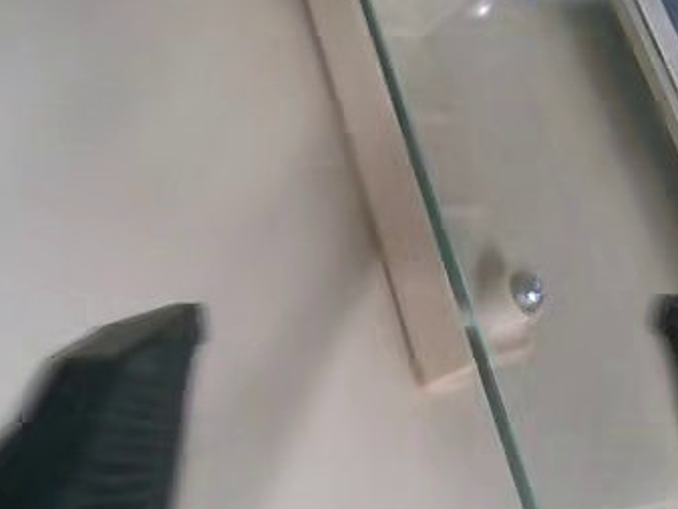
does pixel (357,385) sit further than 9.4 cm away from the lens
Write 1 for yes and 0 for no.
1
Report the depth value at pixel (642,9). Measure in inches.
About 10.2 in from the camera.
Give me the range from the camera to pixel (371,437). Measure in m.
0.185 m, roughly.
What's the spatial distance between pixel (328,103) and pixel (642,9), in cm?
I get 11.6 cm.
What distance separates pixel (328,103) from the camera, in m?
Roughly 0.226 m.
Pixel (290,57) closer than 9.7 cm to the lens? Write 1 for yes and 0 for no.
0
